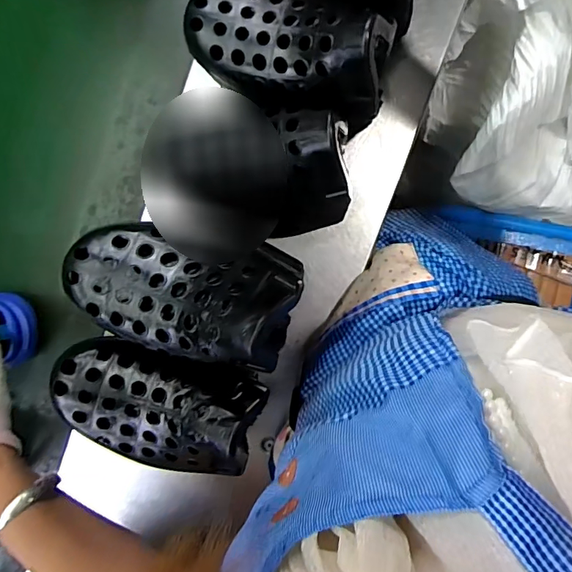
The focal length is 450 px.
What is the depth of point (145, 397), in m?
0.286
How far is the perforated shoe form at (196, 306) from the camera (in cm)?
29.2
